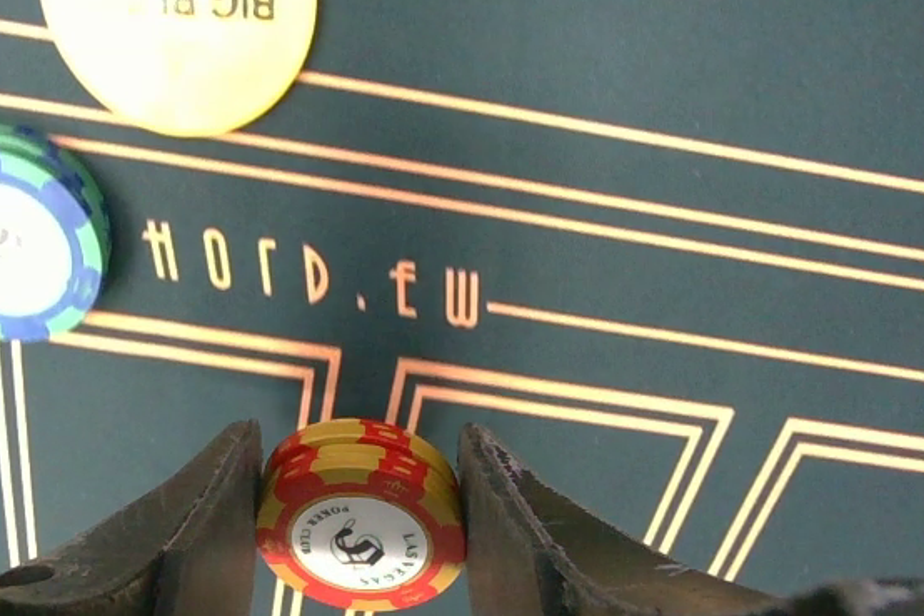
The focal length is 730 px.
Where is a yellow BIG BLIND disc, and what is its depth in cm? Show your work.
Location: (180, 17)
Endpoints: (54, 39), (311, 39)
Size in pixels = 311 - 54 = 257 px
Actual size ≈ 4.6 cm
Depth = focal length × actual size / size in pixels = 730 × 4.6 / 257 = 13.1 cm
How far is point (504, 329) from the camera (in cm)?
15.7
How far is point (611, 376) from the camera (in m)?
0.162
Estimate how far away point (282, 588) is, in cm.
19.5
